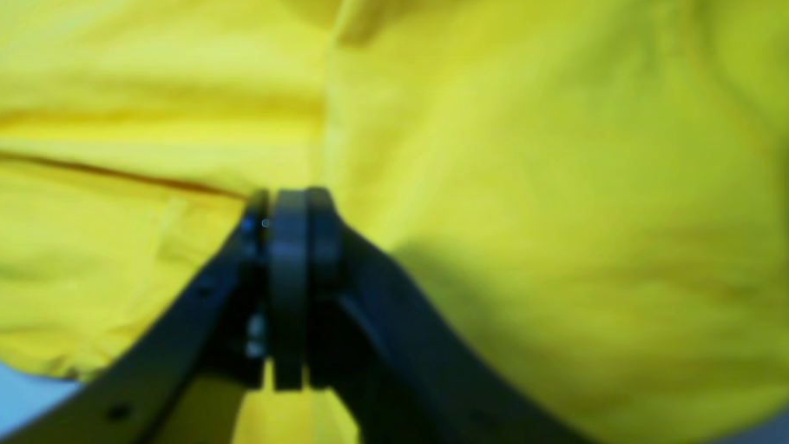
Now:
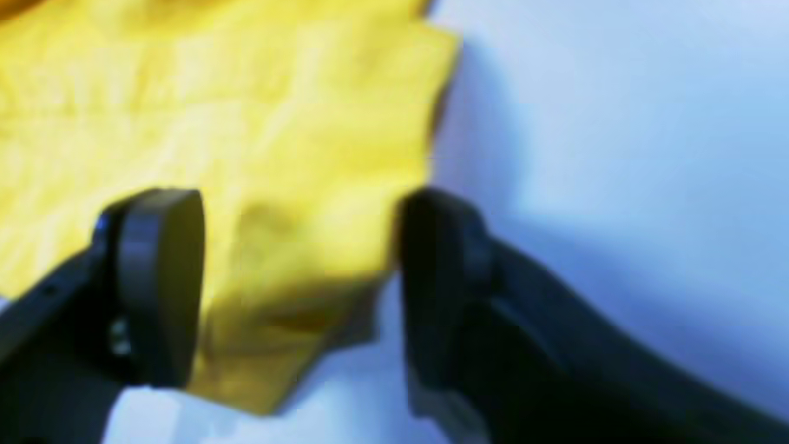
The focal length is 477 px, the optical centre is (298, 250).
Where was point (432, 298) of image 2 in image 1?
on the gripper
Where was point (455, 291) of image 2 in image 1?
on the gripper
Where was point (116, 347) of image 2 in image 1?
on the gripper
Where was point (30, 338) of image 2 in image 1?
on the gripper
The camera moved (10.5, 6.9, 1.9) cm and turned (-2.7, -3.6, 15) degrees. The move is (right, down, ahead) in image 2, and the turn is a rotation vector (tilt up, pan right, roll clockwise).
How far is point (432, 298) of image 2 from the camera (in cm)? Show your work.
Same point in image 1: it moves with the camera, so can't triangulate
Depth by eye ≈ 9.3 cm
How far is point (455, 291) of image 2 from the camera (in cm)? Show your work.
Same point in image 1: it moves with the camera, so can't triangulate
Depth by eye ≈ 8.3 cm
